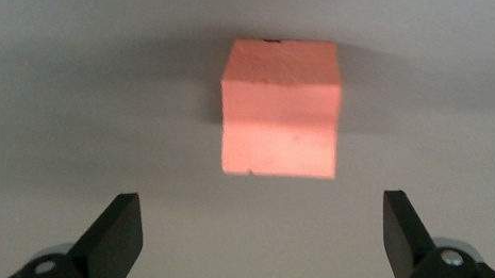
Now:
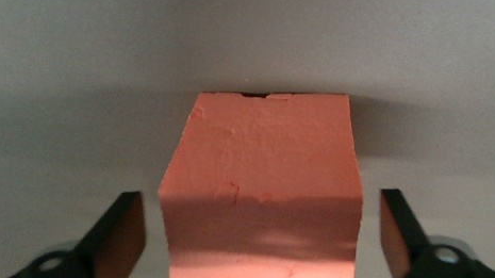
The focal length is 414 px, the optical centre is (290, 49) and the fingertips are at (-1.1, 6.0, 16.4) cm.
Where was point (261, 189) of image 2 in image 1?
[281, 82]
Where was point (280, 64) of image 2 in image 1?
[290, 21]
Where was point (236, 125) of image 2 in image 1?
[263, 54]
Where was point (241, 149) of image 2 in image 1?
[267, 65]
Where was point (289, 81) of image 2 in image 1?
[295, 33]
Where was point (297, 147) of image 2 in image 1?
[302, 65]
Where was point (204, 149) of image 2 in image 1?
[245, 64]
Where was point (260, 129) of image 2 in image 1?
[278, 57]
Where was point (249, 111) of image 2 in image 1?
[270, 48]
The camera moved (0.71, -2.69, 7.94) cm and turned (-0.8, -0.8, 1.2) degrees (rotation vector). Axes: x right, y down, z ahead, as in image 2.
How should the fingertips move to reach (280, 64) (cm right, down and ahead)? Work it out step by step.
In image 1: (290, 21)
Lens distortion: small
Without the rotation = (290, 21) rotated by (0.8, 0.8, -1.2) degrees = (295, 15)
Parallax in y = 15 - 64 = -49 px
Pixels from centre = 15 - 49 = -34 px
Depth = (focal length × move down - pixels from centre × move ahead) / parallax = (414 × (-2.69) - (-34) × 7.94) / (-49) = (-1113.66 - (-269.96)) / (-49) = -843.7 / (-49) = 17.2 cm
Right of the camera = (x - centre x) × depth / focal length = (280 - 290) × 17.2 / 414 = -0.4 cm
Down from the camera = (y - centre y) × depth / focal length = (64 - 49) × 17.2 / 414 = 0.6 cm
From the fingertips = (right, down, depth) - fingertips = (-0.4, 0.6, 17.2) - (-1.1, 6.0, 16.4) = (0.7, -5.4, 0.8) cm
Between the fingers? no
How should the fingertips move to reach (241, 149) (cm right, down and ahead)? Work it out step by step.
In image 1: (267, 65)
Lens distortion: small
Without the rotation = (267, 65) rotated by (0.8, 0.8, -1.2) degrees = (273, 60)
Parallax in y = 60 - 149 = -89 px
Pixels from centre = 60 - 49 = 11 px
Depth = (focal length × move down - pixels from centre × move ahead) / parallax = (414 × (-2.69) - 11 × 7.94) / (-89) = (-1113.66 - 87.34) / (-89) = -1201 / (-89) = 13.5 cm
Right of the camera = (x - centre x) × depth / focal length = (241 - 290) × 13.5 / 414 = -1.6 cm
Down from the camera = (y - centre y) × depth / focal length = (149 - 49) × 13.5 / 414 = 3.3 cm
From the fingertips = (right, down, depth) - fingertips = (-1.6, 3.3, 13.5) - (-1.1, 6.0, 16.4) = (-0.5, -2.7, -2.9) cm
Between the fingers? no
